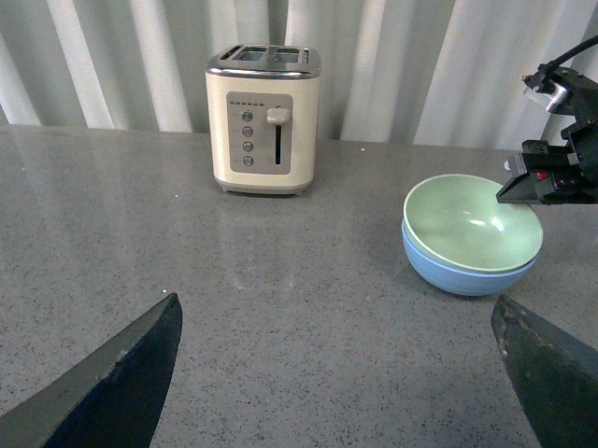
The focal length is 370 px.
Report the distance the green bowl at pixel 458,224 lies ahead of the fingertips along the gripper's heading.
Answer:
About 0.31 meters along the axis.
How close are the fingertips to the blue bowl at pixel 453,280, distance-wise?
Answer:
The blue bowl at pixel 453,280 is 0.29 meters away.
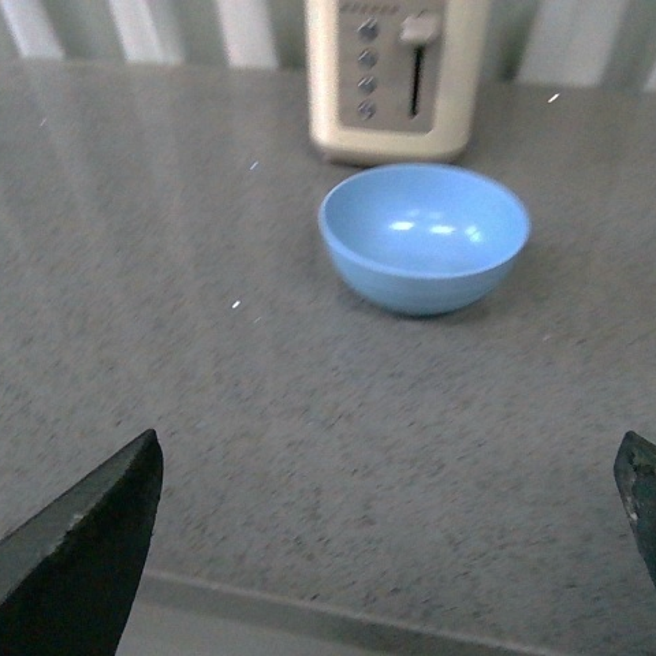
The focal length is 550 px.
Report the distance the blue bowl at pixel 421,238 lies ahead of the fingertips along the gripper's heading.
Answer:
About 0.32 meters along the axis.
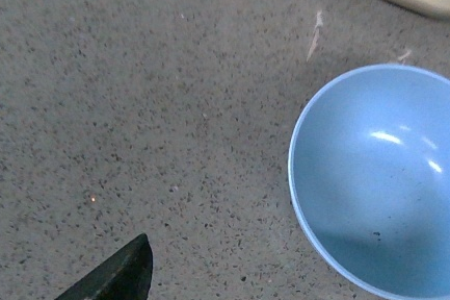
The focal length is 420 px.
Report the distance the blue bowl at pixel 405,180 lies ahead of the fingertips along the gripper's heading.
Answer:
About 0.16 meters along the axis.
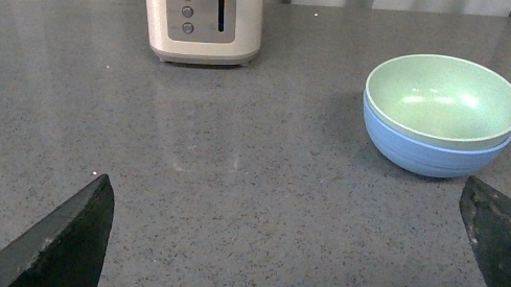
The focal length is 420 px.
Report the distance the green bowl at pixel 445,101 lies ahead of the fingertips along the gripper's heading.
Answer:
About 0.30 meters along the axis.
